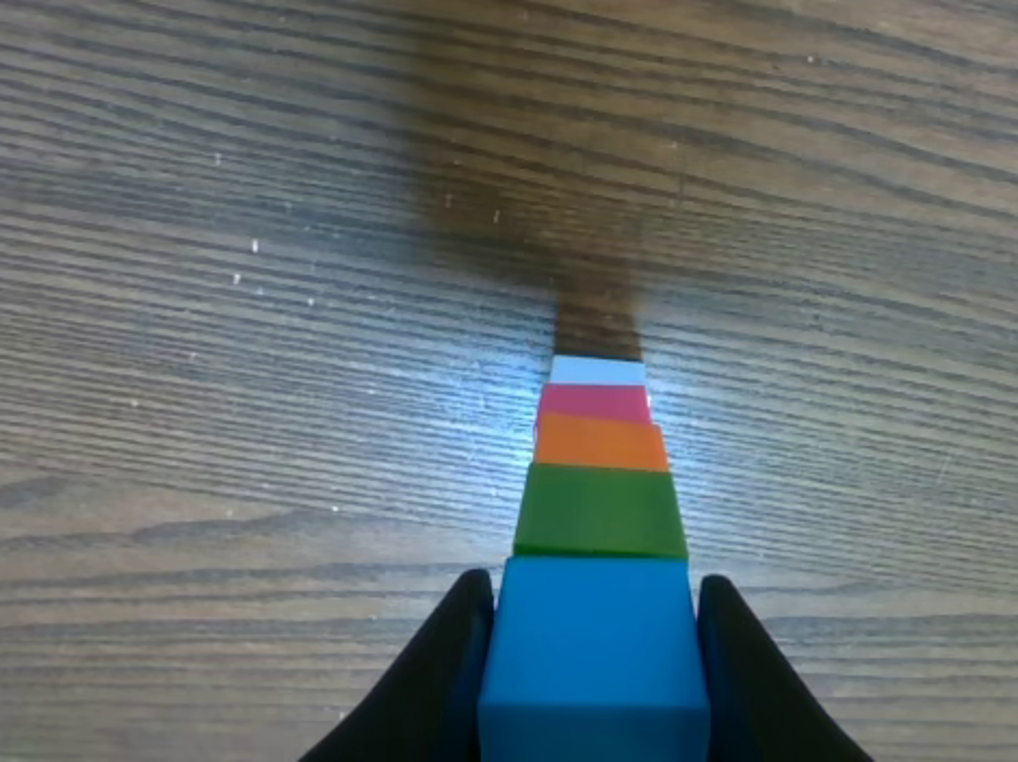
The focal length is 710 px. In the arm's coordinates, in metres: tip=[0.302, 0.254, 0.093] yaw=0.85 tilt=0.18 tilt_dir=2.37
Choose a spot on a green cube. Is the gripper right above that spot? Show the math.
Green cube: at (596, 509)
Going straight down, the gripper lands at: (592, 614)
Error right in the picture ≈ 0.000 m
Error up in the picture ≈ 0.011 m
Picture right, in the arm's axes = (cos(yaw), sin(yaw)) = (cos(0.85), sin(0.85)) = (0.660, 0.751)
Picture up, in the arm's axes = (-sin(yaw), cos(yaw)) = (-0.751, 0.660)
Move = error right × picture right + error up × picture up = 0.000 × (0.660, 0.751) + 0.011 × (-0.751, 0.660) = (-0.008, 0.007) m
Goal = tip + move = (0.302, 0.254) + (-0.008, 0.007) = (0.294, 0.261) m
Distance to move = √((-0.008)² + 0.007²) = 0.011 m
Lined up (within 0.02 m)? 0.011 < 0.02, so yes
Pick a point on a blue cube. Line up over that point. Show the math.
Blue cube: at (590, 702)
Going straight down, the gripper lands at: (592, 614)
Error right in the picture ≈ 0.000 m
Error up in the picture ≈ 0.009 m (measured parallel to the ground, though from here the point appears below the landing spot)
Picture right, in the arm's axes = (cos(yaw), sin(yaw)) = (cos(0.85), sin(0.85)) = (0.660, 0.751)
Picture up, in the arm's axes = (-sin(yaw), cos(yaw)) = (-0.751, 0.660)
Move = error right × picture right + error up × picture up = 0.000 × (0.660, 0.751) + 0.009 × (-0.751, 0.660) = (-0.007, 0.006) m
Goal = tip + move = (0.302, 0.254) + (-0.007, 0.006) = (0.295, 0.260) m
Distance to move = √((-0.007)² + 0.006²) = 0.009 m
Lined up before the move (within 0.02 m)? 0.009 < 0.02, so yes
